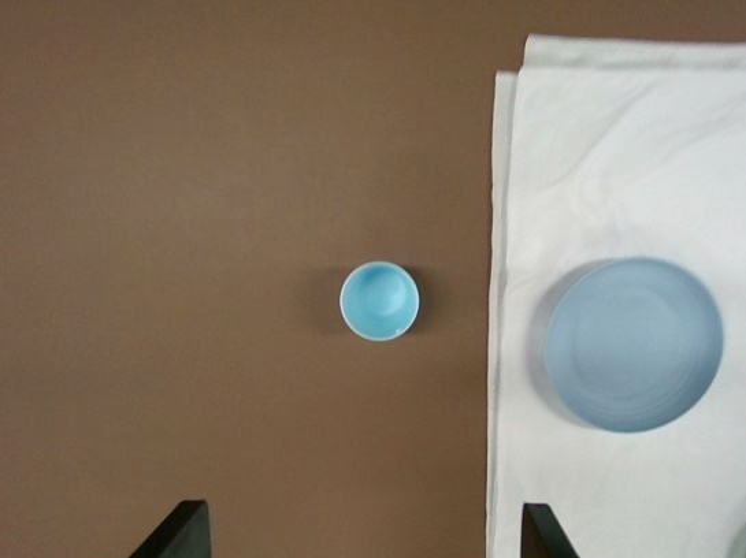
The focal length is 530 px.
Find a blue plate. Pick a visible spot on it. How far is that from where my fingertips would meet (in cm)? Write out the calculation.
Where the fingertips would meet: pixel (365, 534), depth ≈ 16.4 cm
Blue plate: pixel (633, 354), depth ≈ 59.6 cm
Forward = object depth - fingertip depth = 59.6 - 16.4 = 43.2 cm
Right of the fingertips ≈ 27.5 cm
Down from the fingertips ≈ -3.9 cm
Distance = √(forward² + right² + down²) = √(43.2² + 27.5² + (-3.9)²) = 51.4 cm
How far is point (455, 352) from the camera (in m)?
0.61
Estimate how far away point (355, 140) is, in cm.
56.6
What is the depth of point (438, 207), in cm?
57.8
